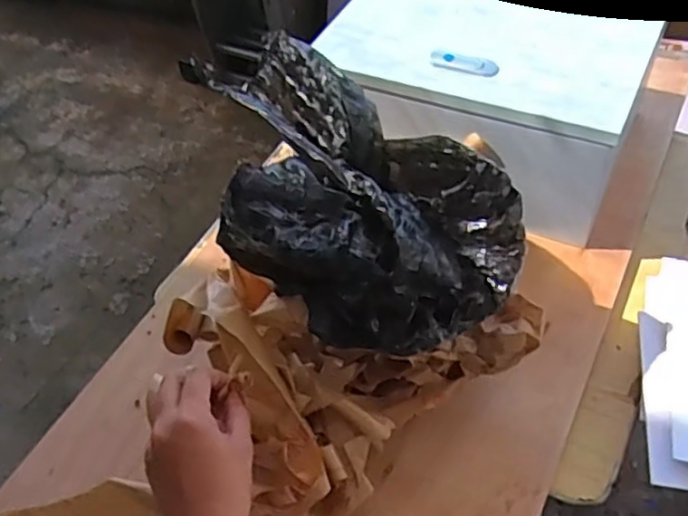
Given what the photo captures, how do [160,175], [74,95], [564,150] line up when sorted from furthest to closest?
[74,95]
[160,175]
[564,150]

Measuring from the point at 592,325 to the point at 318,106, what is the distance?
0.420 metres

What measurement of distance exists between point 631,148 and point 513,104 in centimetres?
31.0

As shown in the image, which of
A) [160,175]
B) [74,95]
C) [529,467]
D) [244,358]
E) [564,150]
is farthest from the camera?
[74,95]

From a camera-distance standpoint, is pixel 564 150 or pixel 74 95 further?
pixel 74 95

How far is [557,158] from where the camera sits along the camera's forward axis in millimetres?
766

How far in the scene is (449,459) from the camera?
694 millimetres

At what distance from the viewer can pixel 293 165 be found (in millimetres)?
556

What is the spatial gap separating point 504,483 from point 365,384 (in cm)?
17.6

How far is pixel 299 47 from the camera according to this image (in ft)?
2.117

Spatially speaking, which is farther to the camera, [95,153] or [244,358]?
[95,153]

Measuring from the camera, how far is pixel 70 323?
6.259 feet

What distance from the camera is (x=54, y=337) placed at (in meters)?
1.888

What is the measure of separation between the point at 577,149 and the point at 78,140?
6.806 feet

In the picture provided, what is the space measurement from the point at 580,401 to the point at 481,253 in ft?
0.865

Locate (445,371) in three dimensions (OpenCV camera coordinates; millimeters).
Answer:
(104, 116, 667)

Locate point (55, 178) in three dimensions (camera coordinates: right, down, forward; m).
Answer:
(-1.008, -0.277, 2.278)

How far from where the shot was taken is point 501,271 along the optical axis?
0.580 meters

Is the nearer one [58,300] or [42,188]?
[58,300]

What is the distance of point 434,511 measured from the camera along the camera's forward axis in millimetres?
657

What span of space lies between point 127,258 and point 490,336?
1.595 metres

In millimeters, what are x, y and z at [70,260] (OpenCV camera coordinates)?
(-855, 7, 2036)

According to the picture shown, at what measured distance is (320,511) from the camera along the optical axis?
0.602 m
